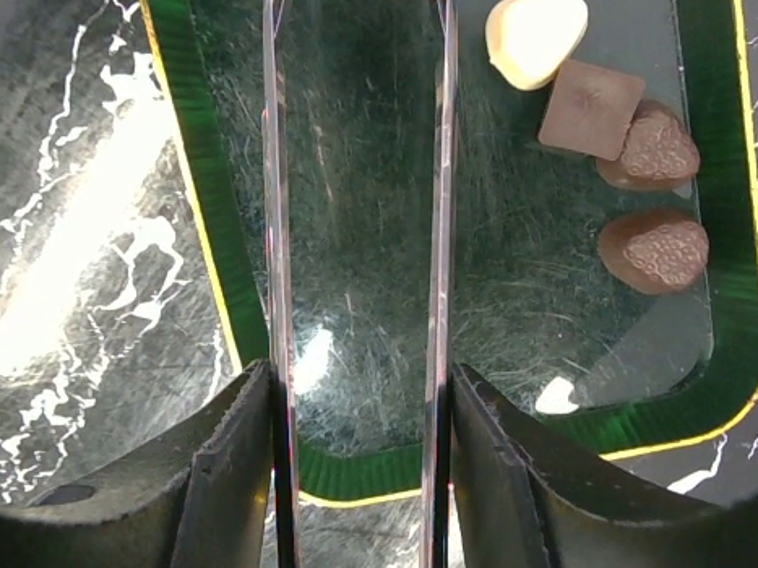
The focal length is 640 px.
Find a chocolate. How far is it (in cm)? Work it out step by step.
Position in the image: (536, 36)
Edge pixels: (497, 4), (567, 58)
Size in the image = √((567 - 497)² + (58 - 4)²) = 88 px
Real size ≈ 2.9 cm
Depth = focal length × real size / size in the image = 640 × 2.9 / 88 = 21.1 cm
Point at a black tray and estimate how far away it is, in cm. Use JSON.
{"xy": [727, 218], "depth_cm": 21.6}
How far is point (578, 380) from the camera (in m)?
0.240
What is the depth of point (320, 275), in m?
0.234
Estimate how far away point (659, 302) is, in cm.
23.3
